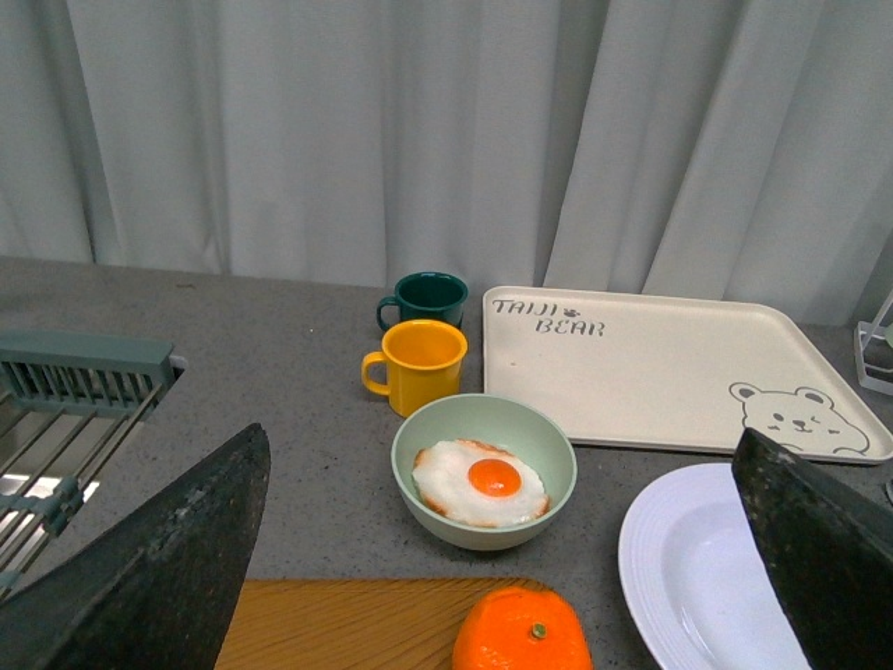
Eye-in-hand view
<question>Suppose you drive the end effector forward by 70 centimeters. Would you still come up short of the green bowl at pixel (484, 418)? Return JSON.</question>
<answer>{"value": false}</answer>
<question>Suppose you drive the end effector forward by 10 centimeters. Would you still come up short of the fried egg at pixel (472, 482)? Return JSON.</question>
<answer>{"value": true}</answer>
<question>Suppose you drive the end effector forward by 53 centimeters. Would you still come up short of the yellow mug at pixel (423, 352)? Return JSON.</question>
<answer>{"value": false}</answer>
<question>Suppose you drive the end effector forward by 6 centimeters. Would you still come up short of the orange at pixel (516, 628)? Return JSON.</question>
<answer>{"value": true}</answer>
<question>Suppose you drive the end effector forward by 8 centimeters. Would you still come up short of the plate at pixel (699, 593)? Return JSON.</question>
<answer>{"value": true}</answer>
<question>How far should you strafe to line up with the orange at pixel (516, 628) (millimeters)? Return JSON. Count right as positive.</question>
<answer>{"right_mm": 27}</answer>
